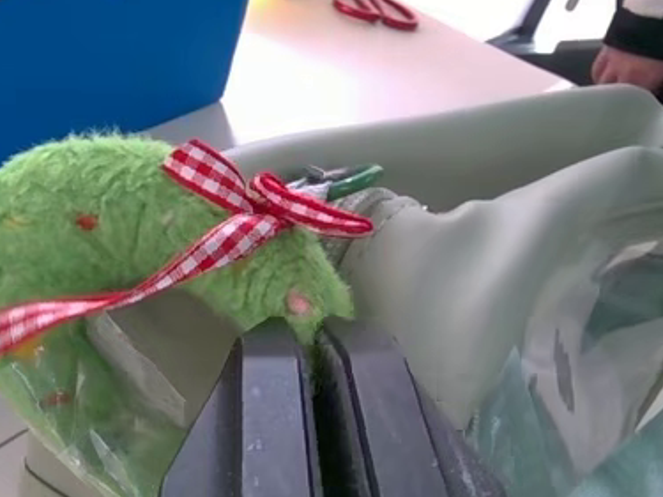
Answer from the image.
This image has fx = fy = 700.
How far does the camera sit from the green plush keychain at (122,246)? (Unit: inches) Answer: Approximately 4.1 in
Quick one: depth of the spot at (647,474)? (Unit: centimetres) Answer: Approximately 23.3 cm
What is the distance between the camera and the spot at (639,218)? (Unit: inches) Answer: Approximately 7.6 in
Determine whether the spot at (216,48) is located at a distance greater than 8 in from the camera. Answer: Yes
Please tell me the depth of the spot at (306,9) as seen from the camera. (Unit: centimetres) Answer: Approximately 67.6 cm
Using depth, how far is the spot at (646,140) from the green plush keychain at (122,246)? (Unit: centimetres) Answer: Approximately 19.6 cm
